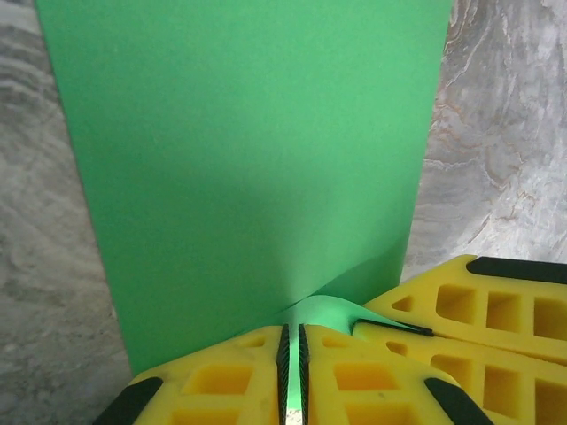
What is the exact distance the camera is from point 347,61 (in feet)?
0.252

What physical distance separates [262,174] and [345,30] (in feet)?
0.117

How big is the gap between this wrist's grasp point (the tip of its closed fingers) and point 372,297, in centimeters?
4.0

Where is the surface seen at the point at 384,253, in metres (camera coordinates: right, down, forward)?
(0.033, 0.014, 0.117)

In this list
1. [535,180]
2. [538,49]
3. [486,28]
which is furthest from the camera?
[535,180]

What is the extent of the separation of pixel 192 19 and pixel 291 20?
0.066 feet

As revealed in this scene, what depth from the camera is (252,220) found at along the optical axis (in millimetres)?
73

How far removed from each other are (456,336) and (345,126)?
6.2cm

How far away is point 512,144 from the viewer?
173mm

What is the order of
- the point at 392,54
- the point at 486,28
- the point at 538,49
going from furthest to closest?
the point at 538,49 → the point at 486,28 → the point at 392,54

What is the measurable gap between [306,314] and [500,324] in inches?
2.13

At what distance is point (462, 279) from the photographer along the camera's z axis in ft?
0.337

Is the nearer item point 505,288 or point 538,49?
point 505,288

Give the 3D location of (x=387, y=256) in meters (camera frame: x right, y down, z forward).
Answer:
(0.034, 0.015, 0.119)

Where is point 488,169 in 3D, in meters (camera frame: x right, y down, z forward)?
(0.094, -0.020, 0.161)

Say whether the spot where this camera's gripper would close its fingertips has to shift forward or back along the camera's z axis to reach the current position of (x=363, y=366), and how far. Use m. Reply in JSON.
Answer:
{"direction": "back", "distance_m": 0.025}

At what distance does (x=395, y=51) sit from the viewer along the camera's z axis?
8.7 cm

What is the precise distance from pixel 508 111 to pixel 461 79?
0.058 metres

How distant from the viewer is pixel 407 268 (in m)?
0.136

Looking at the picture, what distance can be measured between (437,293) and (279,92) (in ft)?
0.244

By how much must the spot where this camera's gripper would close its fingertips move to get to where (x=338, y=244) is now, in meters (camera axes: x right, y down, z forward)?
(0.013, -0.026, 0.004)

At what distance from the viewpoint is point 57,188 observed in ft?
0.156

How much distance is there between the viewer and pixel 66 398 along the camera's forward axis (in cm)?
5.8

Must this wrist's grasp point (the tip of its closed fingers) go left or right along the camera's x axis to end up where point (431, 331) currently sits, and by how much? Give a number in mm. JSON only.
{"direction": "right", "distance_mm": 37}

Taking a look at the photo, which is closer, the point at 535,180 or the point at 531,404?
the point at 531,404

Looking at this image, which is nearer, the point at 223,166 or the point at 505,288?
the point at 223,166

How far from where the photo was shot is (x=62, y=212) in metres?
0.049
